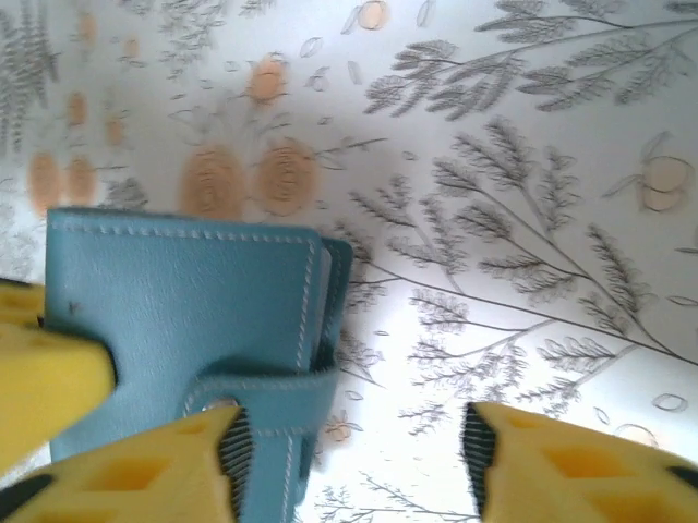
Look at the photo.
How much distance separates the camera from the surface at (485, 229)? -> The surface at (485, 229) has a depth from the camera of 12.7 centimetres.
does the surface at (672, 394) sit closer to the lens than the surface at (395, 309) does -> Yes
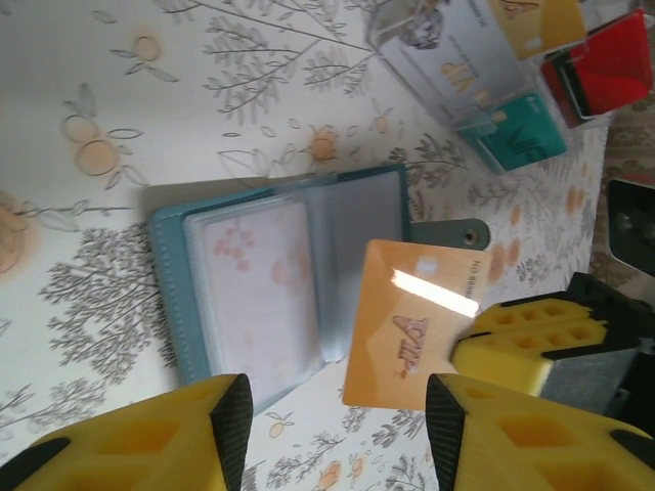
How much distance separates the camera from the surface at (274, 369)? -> The surface at (274, 369) has a depth from the camera of 18.7 centimetres.
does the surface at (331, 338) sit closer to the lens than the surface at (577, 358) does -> No
